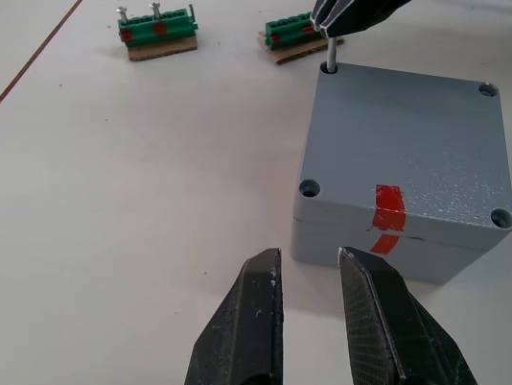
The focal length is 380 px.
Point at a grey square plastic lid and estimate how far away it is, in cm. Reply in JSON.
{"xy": [424, 134], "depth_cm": 15.0}
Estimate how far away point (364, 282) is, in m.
0.08
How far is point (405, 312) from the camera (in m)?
0.07
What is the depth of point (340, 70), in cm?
16.1
